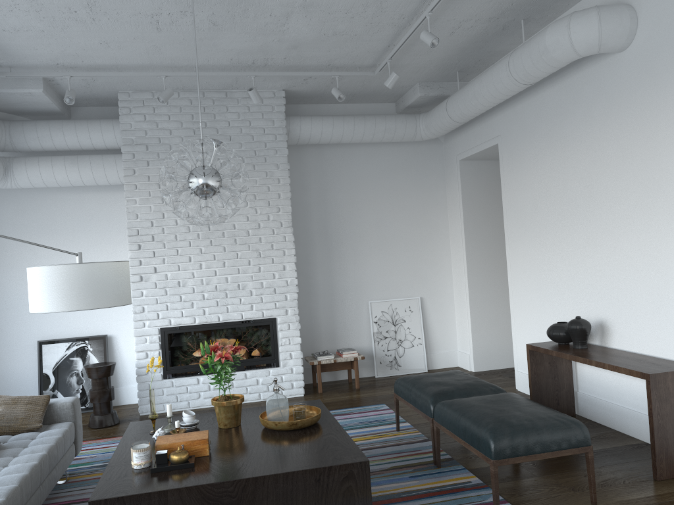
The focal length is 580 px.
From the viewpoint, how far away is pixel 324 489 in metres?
2.84

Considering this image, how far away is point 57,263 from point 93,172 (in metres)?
1.11

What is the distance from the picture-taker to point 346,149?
6858 mm

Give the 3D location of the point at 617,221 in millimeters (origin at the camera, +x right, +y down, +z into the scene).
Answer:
(2004, -219, 4176)

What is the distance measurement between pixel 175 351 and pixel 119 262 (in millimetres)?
3419

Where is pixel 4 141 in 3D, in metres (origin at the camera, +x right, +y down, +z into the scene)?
(-3.22, -1.08, 5.66)

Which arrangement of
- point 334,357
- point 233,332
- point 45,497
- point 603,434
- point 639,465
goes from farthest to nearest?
point 334,357
point 233,332
point 603,434
point 639,465
point 45,497

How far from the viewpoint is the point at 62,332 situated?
6.16 meters

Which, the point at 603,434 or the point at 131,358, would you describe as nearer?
the point at 603,434

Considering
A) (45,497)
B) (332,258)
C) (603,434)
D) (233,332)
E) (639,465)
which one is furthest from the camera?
(332,258)

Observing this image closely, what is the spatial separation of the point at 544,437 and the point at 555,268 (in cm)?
221

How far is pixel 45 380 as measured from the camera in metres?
6.02

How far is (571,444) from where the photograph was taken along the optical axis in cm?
309

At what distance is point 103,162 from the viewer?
5.84 metres

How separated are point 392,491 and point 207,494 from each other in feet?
4.01

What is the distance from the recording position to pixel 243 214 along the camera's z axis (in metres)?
6.02

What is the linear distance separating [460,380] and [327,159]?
3.45m

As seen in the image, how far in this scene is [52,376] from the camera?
19.8 feet

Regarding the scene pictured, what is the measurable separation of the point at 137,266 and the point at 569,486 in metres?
4.28

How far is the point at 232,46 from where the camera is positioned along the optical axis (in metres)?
4.83

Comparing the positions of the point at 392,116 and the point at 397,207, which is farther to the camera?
the point at 397,207

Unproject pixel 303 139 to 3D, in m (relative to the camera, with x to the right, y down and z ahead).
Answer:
(-0.36, -1.22, 6.33)

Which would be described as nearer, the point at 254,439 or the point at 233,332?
the point at 254,439
